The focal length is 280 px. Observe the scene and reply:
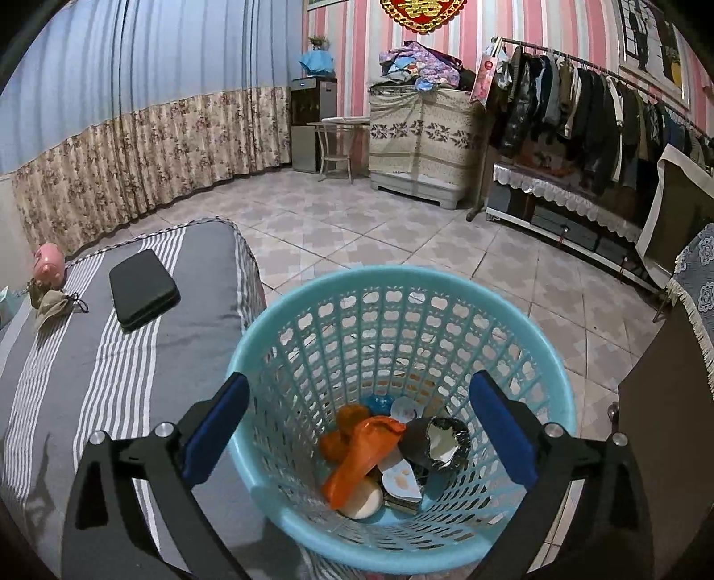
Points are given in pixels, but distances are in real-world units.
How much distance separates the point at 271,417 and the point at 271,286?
36.46 inches

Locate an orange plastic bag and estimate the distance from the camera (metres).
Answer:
(362, 451), 0.267 metres

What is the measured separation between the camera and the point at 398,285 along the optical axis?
26.6 centimetres

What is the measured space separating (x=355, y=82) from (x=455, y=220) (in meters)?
1.739

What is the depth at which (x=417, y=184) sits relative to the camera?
1853mm

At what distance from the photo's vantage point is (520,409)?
0.074 m

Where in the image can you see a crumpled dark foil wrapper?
(440,440)

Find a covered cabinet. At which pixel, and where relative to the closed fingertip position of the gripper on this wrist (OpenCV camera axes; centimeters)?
[424, 138], offset (45.3, -108.4, 150.2)

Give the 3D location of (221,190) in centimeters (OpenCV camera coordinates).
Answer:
(-127.5, -95.4, 221.8)

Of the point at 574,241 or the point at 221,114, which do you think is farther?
the point at 221,114

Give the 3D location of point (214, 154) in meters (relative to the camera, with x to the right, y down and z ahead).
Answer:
(-1.361, -1.310, 2.108)

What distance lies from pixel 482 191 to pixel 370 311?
77.27 inches

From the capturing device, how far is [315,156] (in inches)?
97.34

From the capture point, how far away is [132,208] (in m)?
1.667

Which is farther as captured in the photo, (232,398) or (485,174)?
(485,174)

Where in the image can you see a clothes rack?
(580, 103)

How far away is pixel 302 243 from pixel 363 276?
3.791ft

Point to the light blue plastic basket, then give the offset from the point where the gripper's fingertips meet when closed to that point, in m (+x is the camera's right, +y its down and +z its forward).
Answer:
(402, 277), offset (0.041, -0.051, 0.132)

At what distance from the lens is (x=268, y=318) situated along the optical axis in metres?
0.203

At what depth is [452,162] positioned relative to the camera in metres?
1.621

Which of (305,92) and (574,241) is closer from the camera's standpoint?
(574,241)

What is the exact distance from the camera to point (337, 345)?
282 mm
